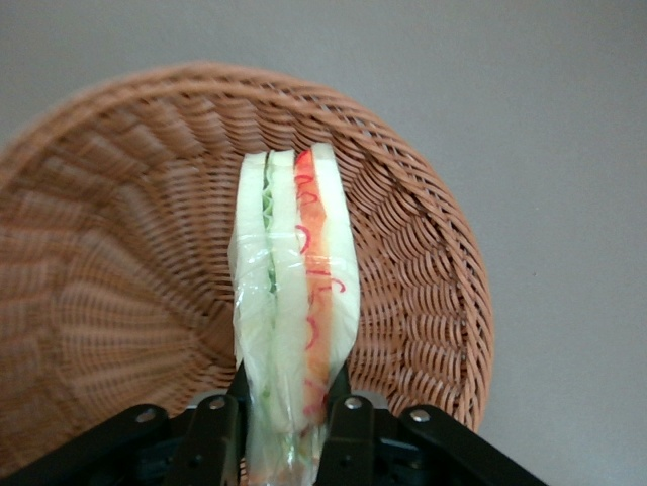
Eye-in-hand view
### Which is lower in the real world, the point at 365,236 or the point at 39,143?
the point at 365,236

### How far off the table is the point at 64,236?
roughly 2.0 cm

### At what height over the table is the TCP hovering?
roughly 9.8 cm

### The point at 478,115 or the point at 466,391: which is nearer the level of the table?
the point at 478,115

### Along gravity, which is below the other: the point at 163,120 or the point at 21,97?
the point at 21,97

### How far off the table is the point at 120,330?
roughly 1.6 cm

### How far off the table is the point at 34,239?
roughly 3.0 cm

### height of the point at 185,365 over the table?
roughly 1.5 cm

